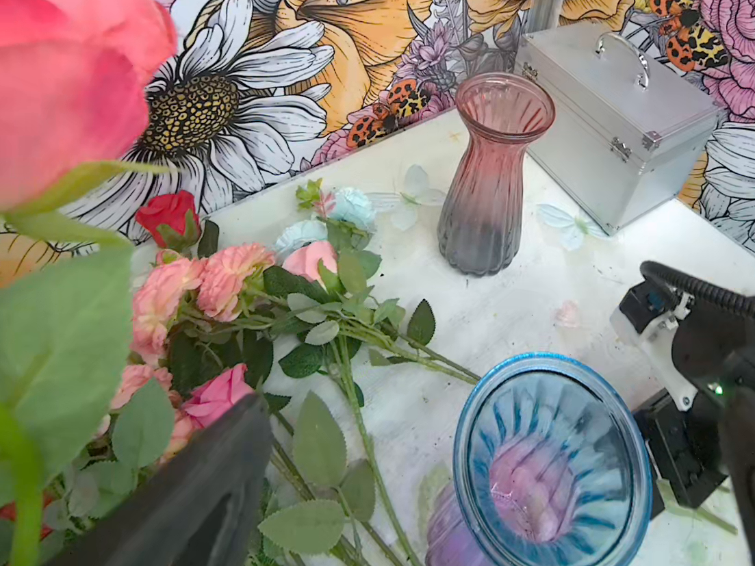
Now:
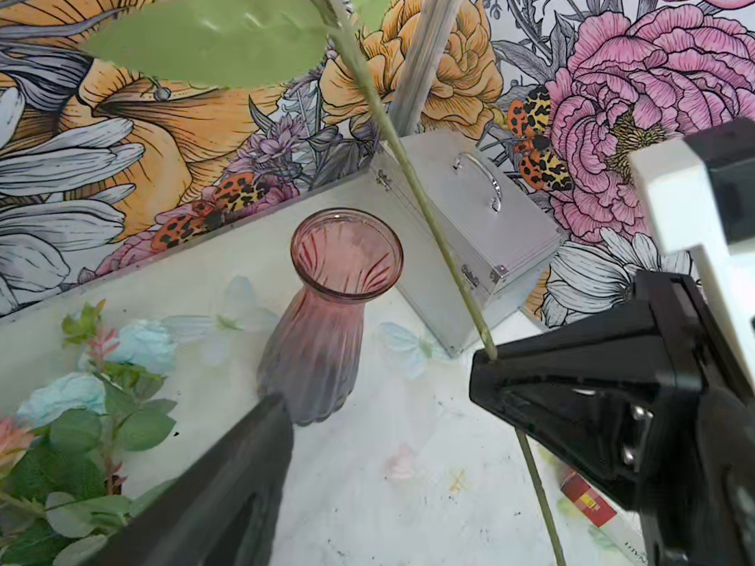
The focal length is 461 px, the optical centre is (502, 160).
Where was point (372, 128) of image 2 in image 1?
[513, 37]
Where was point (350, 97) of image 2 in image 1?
[491, 3]
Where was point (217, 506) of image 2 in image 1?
on the gripper
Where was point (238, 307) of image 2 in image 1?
[416, 188]
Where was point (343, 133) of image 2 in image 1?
[488, 42]
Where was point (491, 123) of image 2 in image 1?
[633, 9]
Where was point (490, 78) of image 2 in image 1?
out of view
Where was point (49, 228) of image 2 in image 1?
[278, 119]
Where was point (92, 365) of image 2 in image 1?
[319, 218]
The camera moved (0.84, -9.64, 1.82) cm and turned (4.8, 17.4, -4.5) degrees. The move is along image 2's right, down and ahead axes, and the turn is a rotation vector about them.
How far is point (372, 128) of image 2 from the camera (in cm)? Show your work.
Match in image 1: (513, 37)
Lens distortion: small, but non-square pixels can throw off triangulation
Depth by eye ≈ 82.0 cm
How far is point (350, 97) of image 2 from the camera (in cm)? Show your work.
Match in image 1: (491, 3)
Lens distortion: small, but non-square pixels can throw off triangulation
Depth by eye ≈ 71.8 cm
